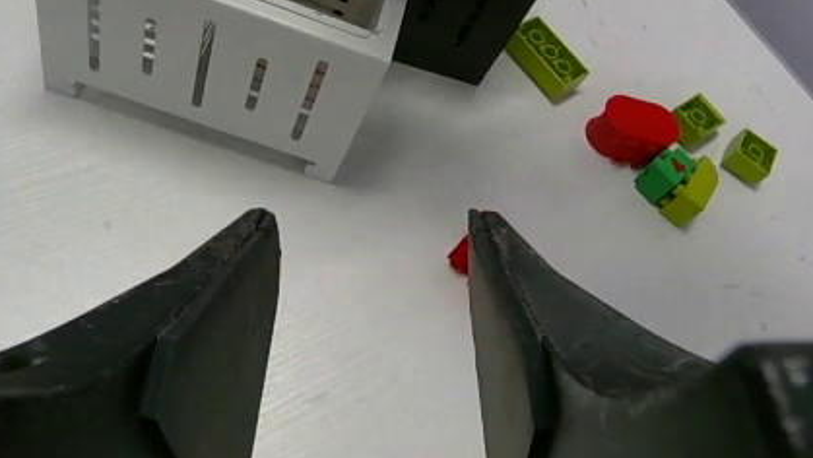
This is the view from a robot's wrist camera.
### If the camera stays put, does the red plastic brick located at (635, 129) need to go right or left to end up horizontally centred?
left

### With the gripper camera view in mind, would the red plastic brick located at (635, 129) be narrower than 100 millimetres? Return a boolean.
True

